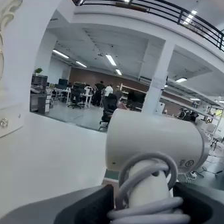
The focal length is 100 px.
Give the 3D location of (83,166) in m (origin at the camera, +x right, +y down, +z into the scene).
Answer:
(-0.066, 0.110, 0.197)

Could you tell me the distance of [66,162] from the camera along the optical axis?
0.196m

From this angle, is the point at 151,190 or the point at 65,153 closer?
the point at 151,190

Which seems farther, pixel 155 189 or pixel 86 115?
pixel 86 115

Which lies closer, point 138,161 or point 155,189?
point 155,189

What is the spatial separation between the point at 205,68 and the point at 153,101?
2131 mm

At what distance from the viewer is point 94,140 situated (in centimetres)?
31.7

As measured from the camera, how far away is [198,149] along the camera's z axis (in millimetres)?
78

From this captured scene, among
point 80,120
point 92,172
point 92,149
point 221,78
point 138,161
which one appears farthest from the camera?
point 80,120

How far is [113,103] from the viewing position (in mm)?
3498

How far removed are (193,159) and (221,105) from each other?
10.303 feet

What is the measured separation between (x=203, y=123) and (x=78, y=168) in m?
2.775

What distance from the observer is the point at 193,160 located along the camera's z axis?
0.258ft

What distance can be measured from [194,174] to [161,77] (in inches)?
78.56

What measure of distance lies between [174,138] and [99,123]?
3498 mm

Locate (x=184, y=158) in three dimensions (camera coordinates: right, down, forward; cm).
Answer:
(7.8, 5.0, 8.1)

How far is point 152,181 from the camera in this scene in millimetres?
69

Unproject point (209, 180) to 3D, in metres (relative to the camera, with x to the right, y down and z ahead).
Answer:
(1.736, 1.233, 0.978)

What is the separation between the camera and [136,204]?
0.058 m

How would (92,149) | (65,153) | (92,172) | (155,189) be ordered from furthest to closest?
(92,149) → (65,153) → (92,172) → (155,189)

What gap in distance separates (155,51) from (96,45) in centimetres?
209.6

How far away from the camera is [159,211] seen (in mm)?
46

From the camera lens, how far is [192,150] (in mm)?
80
